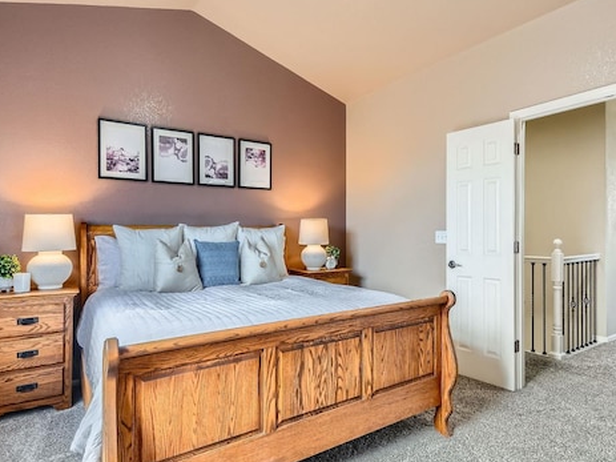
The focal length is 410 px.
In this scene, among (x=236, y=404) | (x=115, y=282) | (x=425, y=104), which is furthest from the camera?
(x=425, y=104)

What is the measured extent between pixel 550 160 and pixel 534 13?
2.71 meters

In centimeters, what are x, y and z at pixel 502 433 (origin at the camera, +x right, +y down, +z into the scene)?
(116, 121, 239)

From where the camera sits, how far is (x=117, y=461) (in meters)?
1.35

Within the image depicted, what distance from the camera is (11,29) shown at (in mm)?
3111

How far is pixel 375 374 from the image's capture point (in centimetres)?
211

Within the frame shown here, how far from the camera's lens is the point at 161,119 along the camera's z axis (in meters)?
3.72

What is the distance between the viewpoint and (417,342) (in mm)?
2288

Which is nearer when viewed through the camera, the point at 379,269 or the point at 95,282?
the point at 95,282

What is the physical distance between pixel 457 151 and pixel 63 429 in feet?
11.5

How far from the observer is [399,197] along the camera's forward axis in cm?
421

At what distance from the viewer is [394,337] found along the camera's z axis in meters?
2.19

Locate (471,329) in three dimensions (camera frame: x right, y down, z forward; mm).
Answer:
(1378, 832, 3385)

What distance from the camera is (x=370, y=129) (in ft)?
15.1

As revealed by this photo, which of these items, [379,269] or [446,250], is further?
[379,269]

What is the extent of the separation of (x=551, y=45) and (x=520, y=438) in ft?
8.70

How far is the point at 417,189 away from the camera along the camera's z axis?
402cm

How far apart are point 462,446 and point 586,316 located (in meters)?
3.20

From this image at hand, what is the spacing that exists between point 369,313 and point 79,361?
2532 millimetres

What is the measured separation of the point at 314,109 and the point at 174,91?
5.25ft

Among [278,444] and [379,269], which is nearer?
[278,444]

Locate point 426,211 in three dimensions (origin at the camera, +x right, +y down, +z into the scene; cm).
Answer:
(114, -19, 391)

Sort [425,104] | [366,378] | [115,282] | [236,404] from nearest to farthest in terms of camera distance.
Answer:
1. [236,404]
2. [366,378]
3. [115,282]
4. [425,104]
